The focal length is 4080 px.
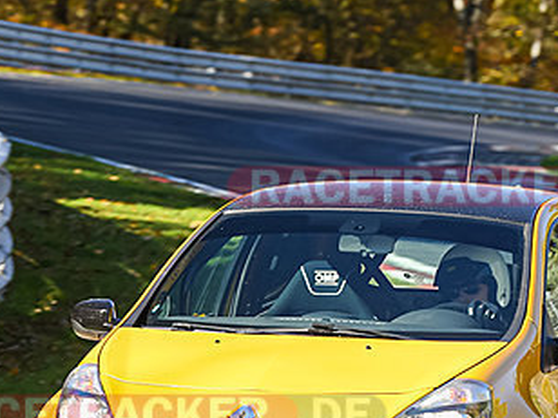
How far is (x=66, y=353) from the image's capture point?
87.3 feet

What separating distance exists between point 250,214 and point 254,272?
0.44 meters

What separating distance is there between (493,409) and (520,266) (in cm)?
181

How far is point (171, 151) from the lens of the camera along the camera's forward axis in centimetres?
5030

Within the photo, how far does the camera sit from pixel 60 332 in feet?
91.2

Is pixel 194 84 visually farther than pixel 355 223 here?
Yes

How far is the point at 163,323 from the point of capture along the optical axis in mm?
15617

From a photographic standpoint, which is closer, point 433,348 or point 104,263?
point 433,348

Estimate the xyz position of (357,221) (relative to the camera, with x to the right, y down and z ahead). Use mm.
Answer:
(311, 50, 16162)

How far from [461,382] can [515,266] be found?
1.79 m

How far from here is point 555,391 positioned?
15.0m

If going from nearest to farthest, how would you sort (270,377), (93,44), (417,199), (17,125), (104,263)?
1. (270,377)
2. (417,199)
3. (104,263)
4. (17,125)
5. (93,44)

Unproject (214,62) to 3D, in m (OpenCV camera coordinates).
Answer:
(-1.26, -2.87, 79.90)

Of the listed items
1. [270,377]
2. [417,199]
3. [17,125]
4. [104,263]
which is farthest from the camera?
[17,125]

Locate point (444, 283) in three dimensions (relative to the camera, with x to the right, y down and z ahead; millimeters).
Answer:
(631, 283, 15593)

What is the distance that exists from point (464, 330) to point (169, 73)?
6408 cm

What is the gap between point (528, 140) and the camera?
67.9m

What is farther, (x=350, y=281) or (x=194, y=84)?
(x=194, y=84)

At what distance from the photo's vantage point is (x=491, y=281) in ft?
51.0

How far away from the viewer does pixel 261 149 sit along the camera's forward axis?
53.2 meters

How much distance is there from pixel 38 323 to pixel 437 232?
12.3 meters

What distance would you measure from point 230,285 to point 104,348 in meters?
1.10

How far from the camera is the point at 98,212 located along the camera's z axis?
36.4 metres
